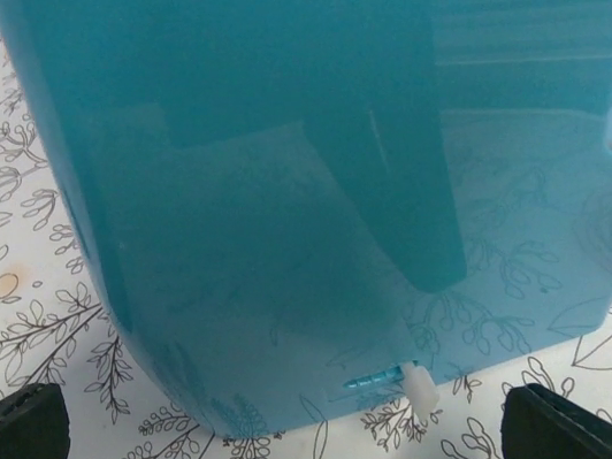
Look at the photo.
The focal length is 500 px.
Prompt: Along the viewing direction, how far away is the surface at 123,231?
A. 7 centimeters
B. 28 centimeters
C. 3 centimeters
D. 13 centimeters
Response: A

Prompt: Work out how far the surface at 22,109 is from the camera's viewpoint.
A. 20 centimeters
B. 9 centimeters
Response: A

Prompt: How far is the surface at 331,180 from me, looking through this camera?
A. 7 centimeters
B. 14 centimeters
Response: A

Prompt: What depth would a depth sensor at the camera report for the surface at 390,385?
A. 3 centimeters
B. 2 centimeters
C. 11 centimeters
D. 6 centimeters
Response: C

Prompt: How far would I have to move to get from the surface at 390,385 to the surface at 24,145 in a straight line?
A. 12 centimeters
B. 17 centimeters
Response: B

Prompt: How far into the scene is the surface at 24,145, counting from the camera?
A. 19 centimeters
B. 41 centimeters
Response: A

Prompt: What's the camera's distance to the surface at 438,176?
A. 7 centimeters
B. 5 centimeters
Response: A

